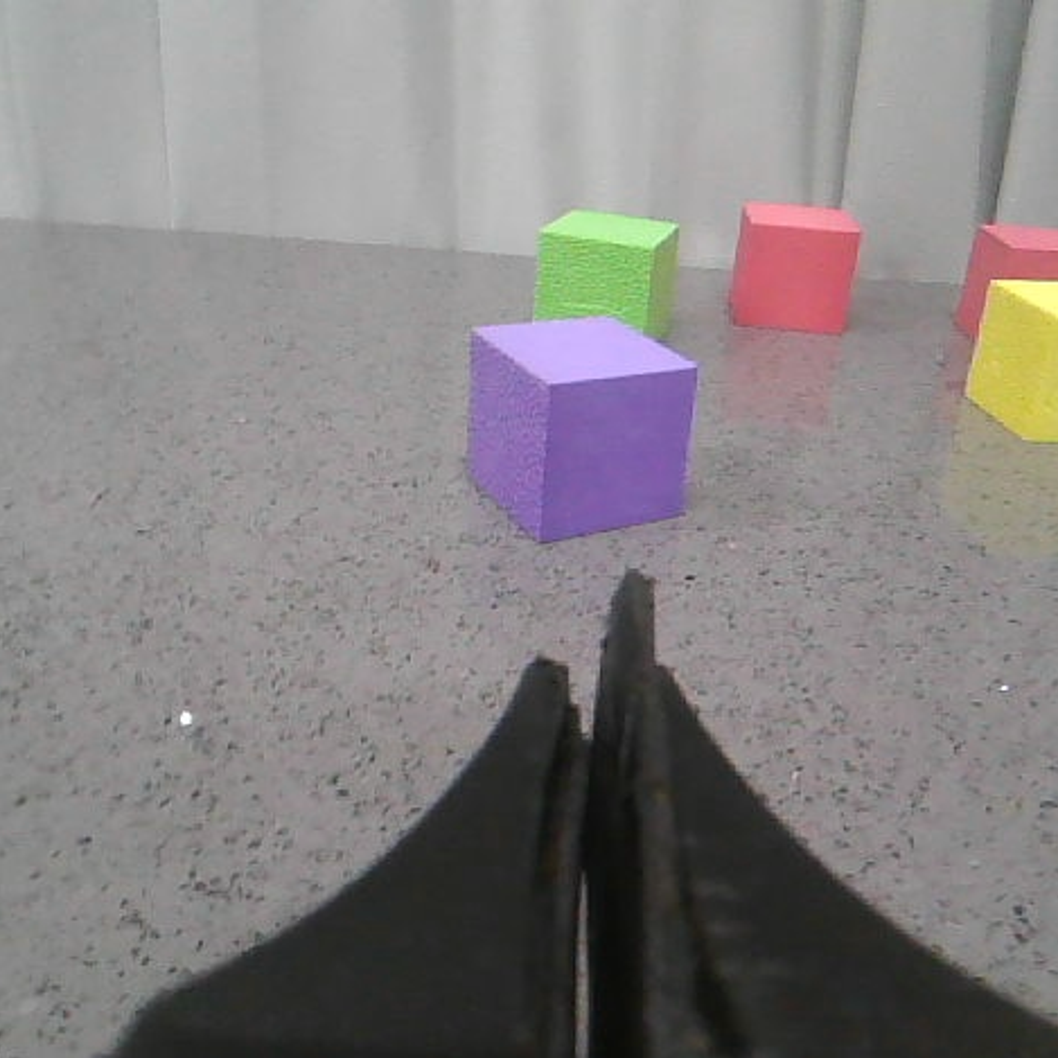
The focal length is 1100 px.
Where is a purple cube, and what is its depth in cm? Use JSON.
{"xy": [585, 404], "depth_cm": 36.4}
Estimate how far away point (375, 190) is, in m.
0.729
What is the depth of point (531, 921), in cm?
6.6
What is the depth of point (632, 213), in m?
0.746
